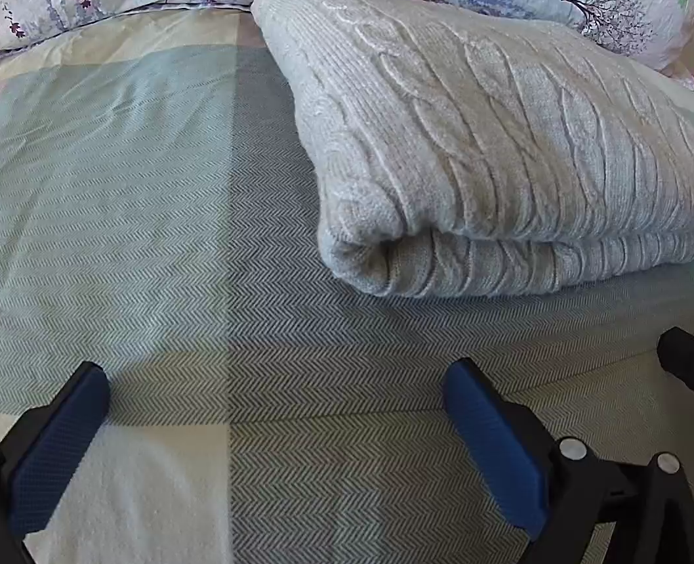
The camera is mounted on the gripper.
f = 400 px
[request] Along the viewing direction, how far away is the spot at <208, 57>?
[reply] Maybe 8.1 inches.
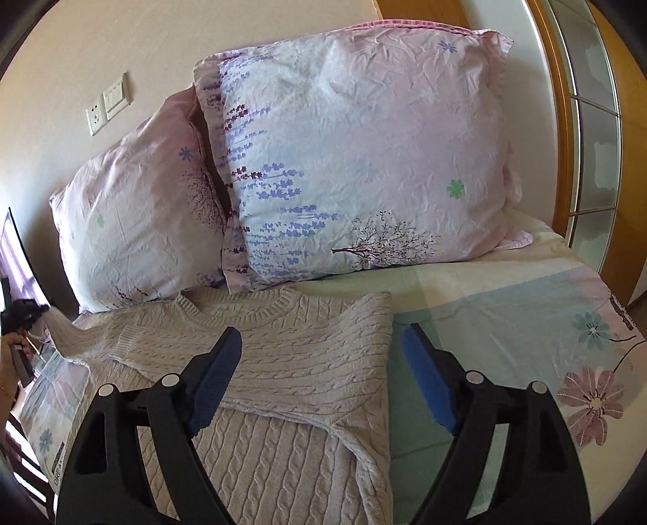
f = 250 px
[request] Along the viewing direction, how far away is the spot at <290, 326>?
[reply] Maybe 11.8 inches.
